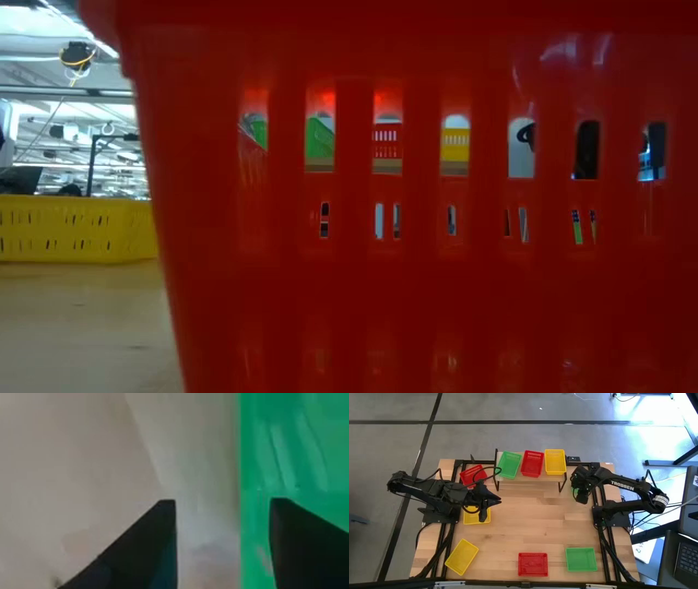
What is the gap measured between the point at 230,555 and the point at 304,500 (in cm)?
4.0

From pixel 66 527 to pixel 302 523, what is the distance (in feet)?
0.37

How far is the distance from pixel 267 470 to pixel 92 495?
0.07m

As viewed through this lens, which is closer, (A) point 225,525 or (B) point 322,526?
(B) point 322,526

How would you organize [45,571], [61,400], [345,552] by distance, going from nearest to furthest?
[345,552] < [61,400] < [45,571]

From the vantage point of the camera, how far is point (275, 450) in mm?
178

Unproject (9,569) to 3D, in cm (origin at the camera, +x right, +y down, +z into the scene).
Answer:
(-6.8, 3.2, 18.4)

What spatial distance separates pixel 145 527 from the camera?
88 millimetres

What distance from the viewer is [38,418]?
0.16 meters

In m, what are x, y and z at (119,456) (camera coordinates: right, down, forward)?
(-0.022, -0.014, 0.172)

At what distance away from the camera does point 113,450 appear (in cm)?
17.0

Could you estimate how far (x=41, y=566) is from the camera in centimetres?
18.5

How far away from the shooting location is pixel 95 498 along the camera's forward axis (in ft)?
0.58

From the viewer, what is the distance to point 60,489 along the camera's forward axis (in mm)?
174

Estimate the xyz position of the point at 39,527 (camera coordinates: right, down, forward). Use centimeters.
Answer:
(-5.5, 1.5, 17.9)

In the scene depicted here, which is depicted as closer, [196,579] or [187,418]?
[187,418]

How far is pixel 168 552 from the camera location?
0.09 meters

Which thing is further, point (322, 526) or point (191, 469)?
point (191, 469)

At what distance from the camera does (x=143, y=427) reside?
0.552 feet

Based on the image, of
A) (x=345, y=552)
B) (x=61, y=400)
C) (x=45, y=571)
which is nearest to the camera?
(x=345, y=552)

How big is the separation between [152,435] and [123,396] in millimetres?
19

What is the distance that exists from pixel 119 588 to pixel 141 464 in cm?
11.2

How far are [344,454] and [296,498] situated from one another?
2.7 centimetres
